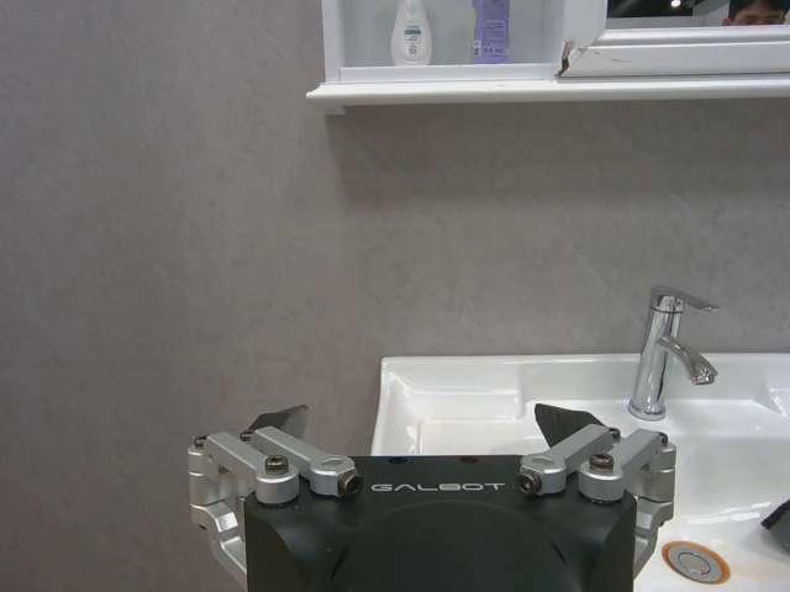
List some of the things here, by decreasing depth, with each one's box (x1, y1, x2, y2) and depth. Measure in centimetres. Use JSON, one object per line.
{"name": "chrome faucet", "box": [628, 286, 718, 421], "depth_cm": 65.2}
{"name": "metal sink drain", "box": [663, 541, 731, 585], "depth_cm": 60.8}
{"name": "purple box", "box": [473, 0, 510, 64], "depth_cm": 58.0}
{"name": "white bottle", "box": [391, 0, 432, 65], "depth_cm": 57.9}
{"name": "white wall cabinet", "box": [307, 0, 790, 111], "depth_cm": 56.4}

